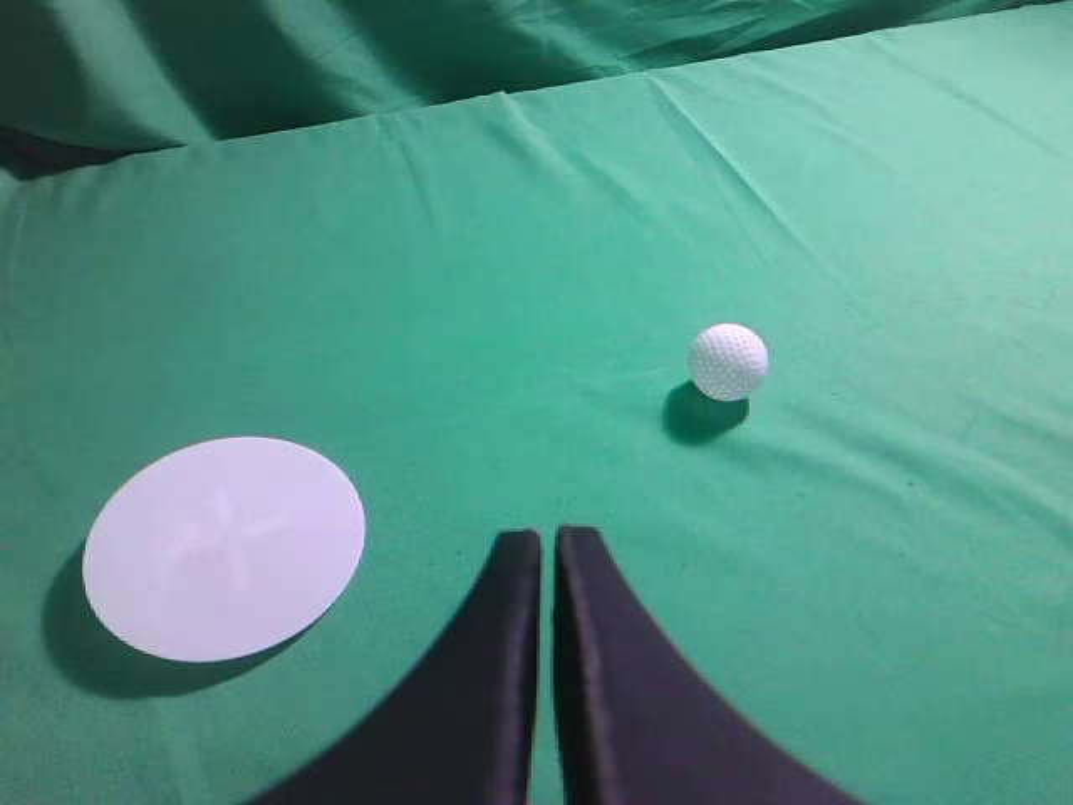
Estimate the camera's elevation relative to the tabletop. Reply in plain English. The camera is 313mm above the tabletop.
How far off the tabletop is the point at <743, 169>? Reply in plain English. Measured up from the tabletop, the point at <743, 169> is at 0mm.
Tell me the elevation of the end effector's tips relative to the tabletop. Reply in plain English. The fingertips are 207mm off the tabletop.
